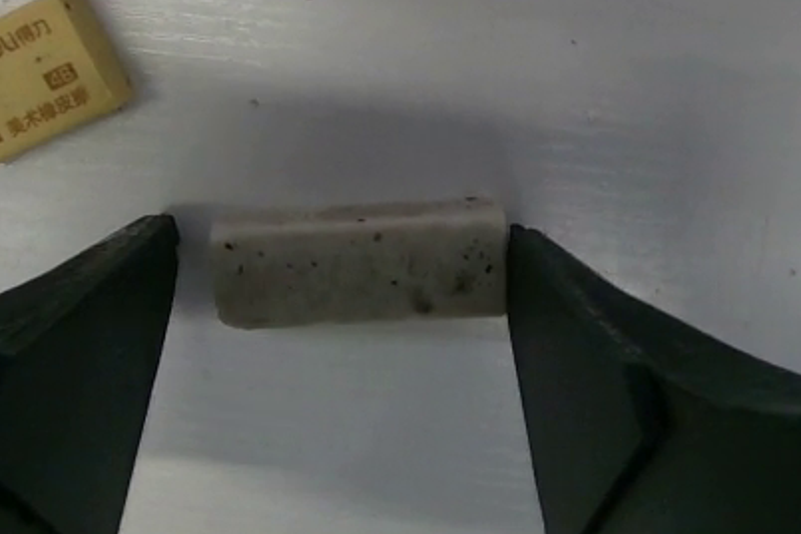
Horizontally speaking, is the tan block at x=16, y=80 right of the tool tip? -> Nope
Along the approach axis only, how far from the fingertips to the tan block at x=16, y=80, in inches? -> 0.4
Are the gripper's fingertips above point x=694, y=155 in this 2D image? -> Nope
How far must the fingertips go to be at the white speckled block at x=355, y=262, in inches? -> 0.3
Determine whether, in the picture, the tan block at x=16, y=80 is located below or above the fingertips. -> Above
